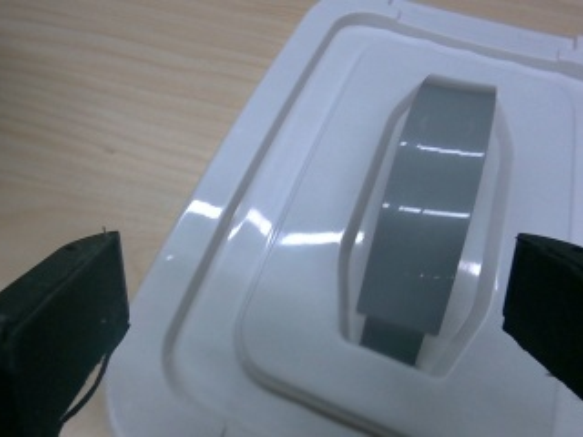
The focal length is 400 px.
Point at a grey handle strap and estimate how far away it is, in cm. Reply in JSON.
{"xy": [429, 226], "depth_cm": 11.4}
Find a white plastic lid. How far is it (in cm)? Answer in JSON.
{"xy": [403, 219], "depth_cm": 11.6}
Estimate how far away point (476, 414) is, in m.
0.126
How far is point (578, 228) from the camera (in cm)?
15.6
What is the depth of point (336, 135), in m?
0.177
